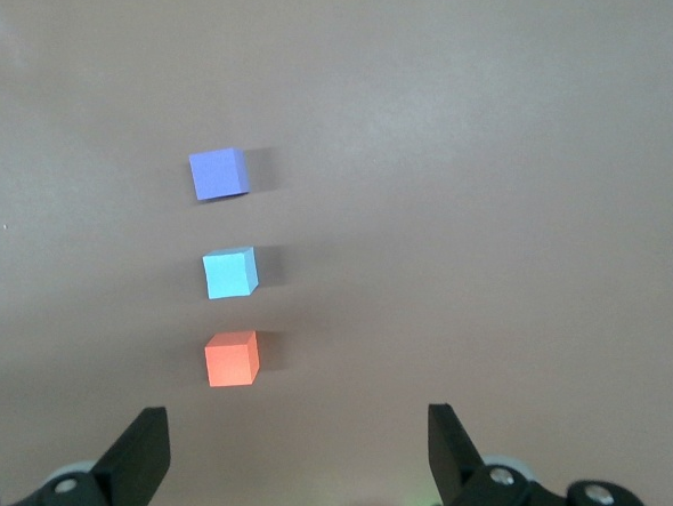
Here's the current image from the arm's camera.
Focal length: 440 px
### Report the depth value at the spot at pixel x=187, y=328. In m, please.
0.683 meters

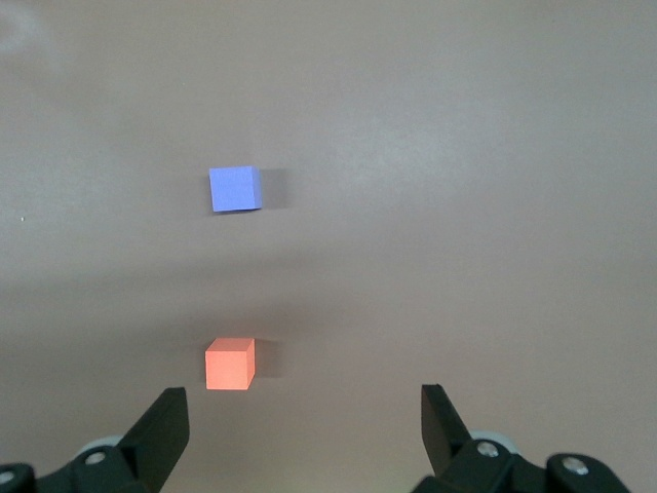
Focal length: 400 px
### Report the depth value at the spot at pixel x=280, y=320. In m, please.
0.644 meters

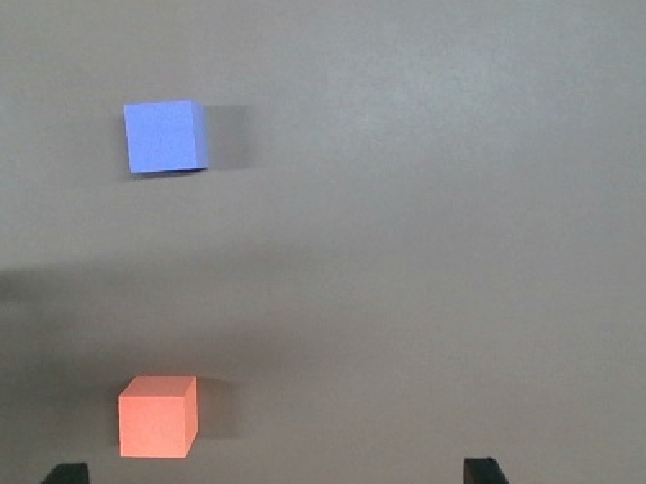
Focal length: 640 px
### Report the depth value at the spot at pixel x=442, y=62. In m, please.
0.601 meters

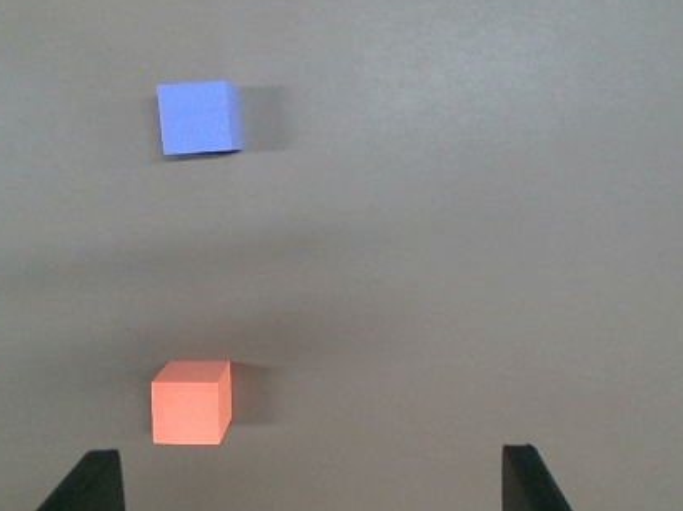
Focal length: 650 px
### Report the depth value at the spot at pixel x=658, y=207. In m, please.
0.612 meters

